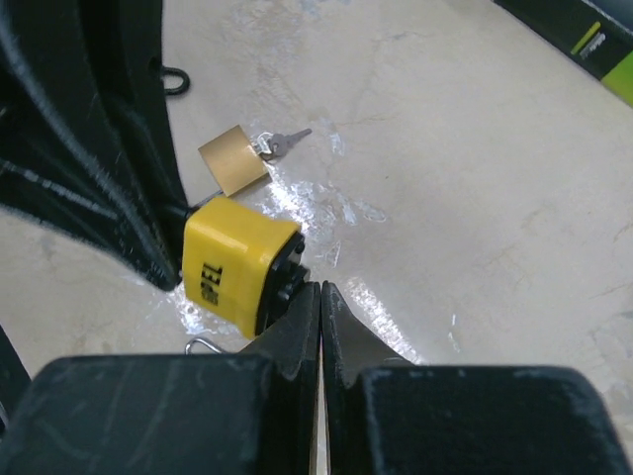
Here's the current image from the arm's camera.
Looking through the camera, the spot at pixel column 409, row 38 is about 39.2 centimeters away.
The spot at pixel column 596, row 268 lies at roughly 33.8 centimeters from the camera.
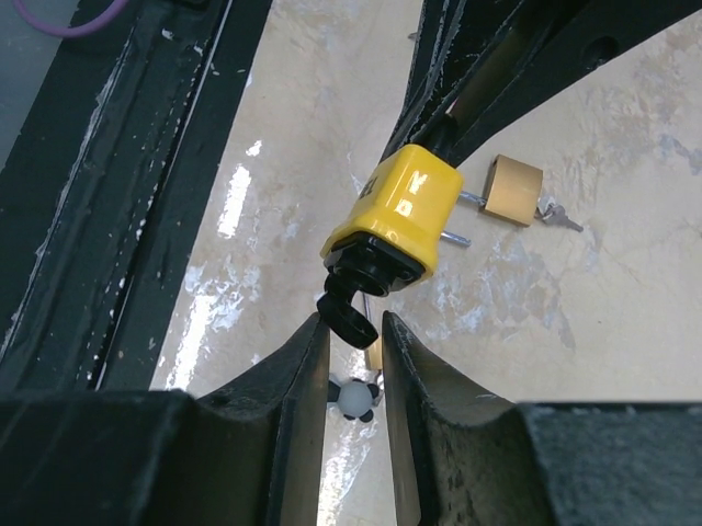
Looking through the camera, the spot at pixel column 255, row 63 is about 38.5 centimeters away.
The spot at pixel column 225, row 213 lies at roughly 35.5 centimeters from the camera.
